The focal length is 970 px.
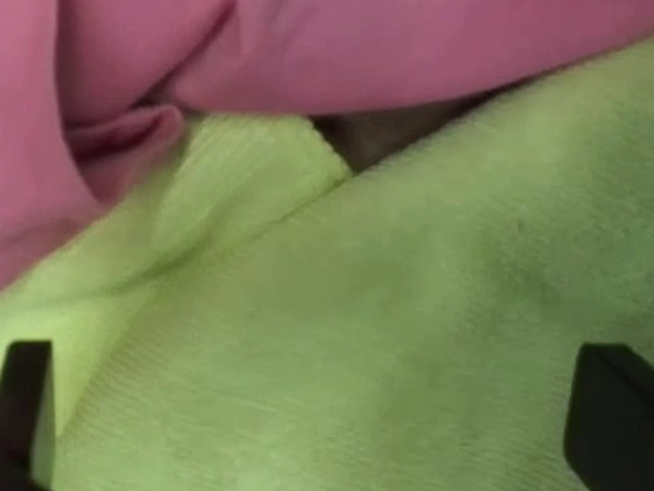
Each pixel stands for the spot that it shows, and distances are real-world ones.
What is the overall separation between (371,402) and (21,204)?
0.081m

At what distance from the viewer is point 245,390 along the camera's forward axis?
0.628ft

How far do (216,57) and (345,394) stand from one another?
7.0 cm

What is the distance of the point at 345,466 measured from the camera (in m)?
0.194

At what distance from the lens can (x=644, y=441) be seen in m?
0.149

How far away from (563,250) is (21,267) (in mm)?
102

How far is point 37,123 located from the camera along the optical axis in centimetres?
14.6

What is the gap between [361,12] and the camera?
17.1cm

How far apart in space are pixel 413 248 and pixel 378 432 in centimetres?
3.7

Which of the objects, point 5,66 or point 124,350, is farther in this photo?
point 124,350

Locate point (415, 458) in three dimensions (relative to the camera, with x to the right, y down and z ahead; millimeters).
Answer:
(16, 42, 196)

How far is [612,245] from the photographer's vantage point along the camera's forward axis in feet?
0.625

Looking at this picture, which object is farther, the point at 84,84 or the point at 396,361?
the point at 396,361

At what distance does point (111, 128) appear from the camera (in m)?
0.169

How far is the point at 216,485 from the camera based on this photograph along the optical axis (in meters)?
0.191

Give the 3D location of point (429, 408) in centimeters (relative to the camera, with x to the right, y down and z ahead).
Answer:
(1.9, 3.2, 19.6)

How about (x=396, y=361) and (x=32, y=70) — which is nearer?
(x=32, y=70)

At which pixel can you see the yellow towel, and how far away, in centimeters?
(366, 317), 19.1 centimeters
